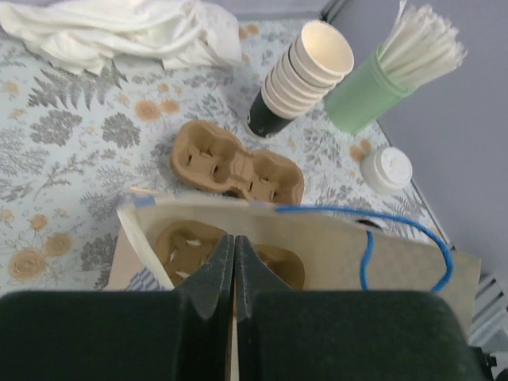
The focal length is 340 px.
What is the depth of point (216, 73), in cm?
65.1
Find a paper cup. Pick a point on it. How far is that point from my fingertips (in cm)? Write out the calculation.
Where the fingertips would meet: pixel (236, 237), depth ≈ 14.9 cm
Paper cup: pixel (322, 47), depth ≈ 47.3 cm
Forward = object depth − fingertip depth = 47.3 − 14.9 = 32.4 cm
Right of the fingertips ≈ 11.5 cm
Down from the fingertips ≈ -22.3 cm
Distance = √(forward² + right² + down²) = √(32.4² + 11.5² + (-22.3)²) = 41.0 cm
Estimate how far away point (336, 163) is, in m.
0.685
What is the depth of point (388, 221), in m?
0.678
